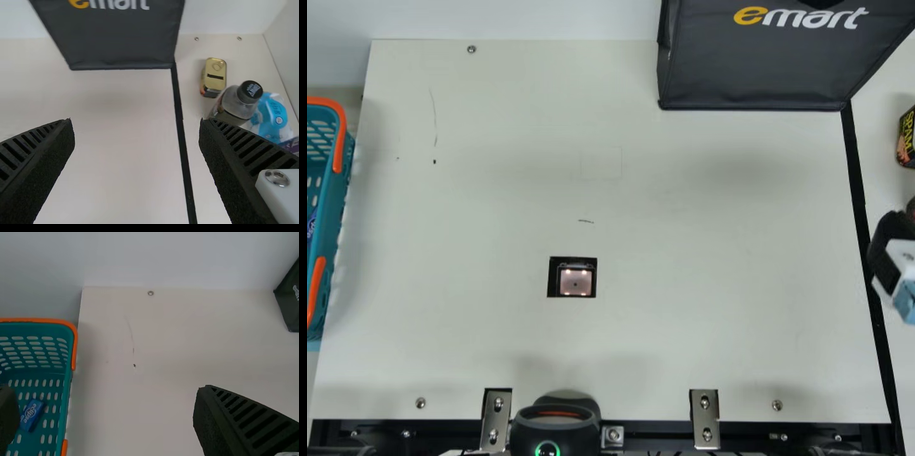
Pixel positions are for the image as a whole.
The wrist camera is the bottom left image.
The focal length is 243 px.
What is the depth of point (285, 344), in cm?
52.8
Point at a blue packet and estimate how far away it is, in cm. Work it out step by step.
Position in the image: (31, 414)
Opposite edges: (23, 430), (37, 400)
Apparent span = sqrt((37 - 23)**2 + (430 - 400)**2) = 33 px
True span ~ 7.6 cm
Depth = focal length * true span / apparent span = 243 * 7.6 / 33 = 56.0 cm
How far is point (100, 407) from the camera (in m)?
0.459
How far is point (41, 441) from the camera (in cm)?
56.7
